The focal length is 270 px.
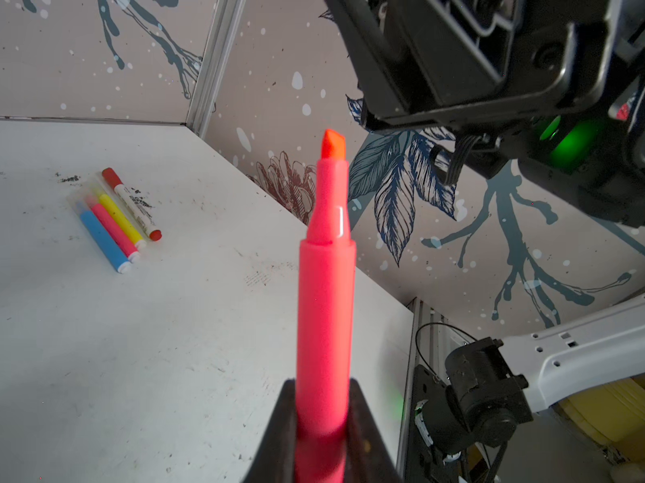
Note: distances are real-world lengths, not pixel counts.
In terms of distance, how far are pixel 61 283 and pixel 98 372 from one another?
0.343 feet

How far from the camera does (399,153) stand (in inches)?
22.68

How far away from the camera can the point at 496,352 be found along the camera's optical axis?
328mm

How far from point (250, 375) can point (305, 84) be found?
1.831ft

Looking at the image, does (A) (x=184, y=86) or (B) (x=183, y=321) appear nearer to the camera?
(B) (x=183, y=321)

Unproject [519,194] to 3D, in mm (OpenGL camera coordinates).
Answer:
(373, 84, -520)

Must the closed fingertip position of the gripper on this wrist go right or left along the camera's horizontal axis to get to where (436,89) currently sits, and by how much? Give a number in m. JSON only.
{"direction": "right", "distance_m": 0.045}

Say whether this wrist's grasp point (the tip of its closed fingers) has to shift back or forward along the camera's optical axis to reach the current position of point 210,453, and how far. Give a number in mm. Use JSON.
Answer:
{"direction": "forward", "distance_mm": 152}

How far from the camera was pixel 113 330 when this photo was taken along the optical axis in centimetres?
27.6

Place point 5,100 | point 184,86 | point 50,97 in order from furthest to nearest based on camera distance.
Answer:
1. point 184,86
2. point 50,97
3. point 5,100

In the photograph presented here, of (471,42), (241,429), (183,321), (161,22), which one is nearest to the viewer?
(471,42)

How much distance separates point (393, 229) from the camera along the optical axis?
63.6cm

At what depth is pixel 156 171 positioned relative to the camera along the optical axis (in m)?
0.492

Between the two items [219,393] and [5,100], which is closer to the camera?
[219,393]

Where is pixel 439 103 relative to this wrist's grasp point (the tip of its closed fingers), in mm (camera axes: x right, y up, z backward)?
(49, 101, -13)

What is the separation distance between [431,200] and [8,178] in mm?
673

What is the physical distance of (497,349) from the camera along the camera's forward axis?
33.0 cm

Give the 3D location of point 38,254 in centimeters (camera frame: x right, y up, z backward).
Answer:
(-30.6, -1.2, -28.8)

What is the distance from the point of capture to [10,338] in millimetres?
230

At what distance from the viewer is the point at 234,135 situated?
720 mm

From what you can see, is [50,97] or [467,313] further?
[467,313]

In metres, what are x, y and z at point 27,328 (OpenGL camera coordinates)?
(-0.263, -0.072, -0.240)

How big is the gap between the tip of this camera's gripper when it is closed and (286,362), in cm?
28.2

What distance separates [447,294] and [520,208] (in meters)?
0.229

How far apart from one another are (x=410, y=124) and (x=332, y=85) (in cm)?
51.3

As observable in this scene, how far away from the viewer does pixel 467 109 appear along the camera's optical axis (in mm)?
106

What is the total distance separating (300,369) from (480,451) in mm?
453
